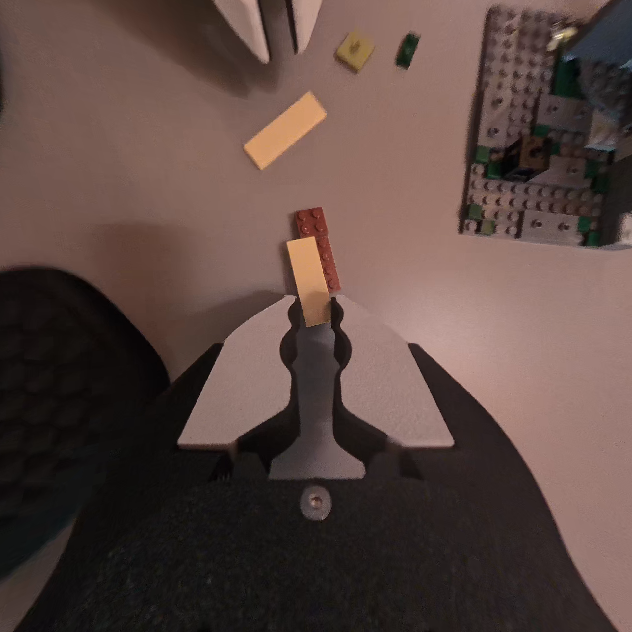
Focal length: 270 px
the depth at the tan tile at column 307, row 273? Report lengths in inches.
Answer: 5.8
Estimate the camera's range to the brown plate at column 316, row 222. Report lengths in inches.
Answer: 5.9
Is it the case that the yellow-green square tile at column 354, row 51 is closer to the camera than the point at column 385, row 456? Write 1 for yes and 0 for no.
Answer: 0
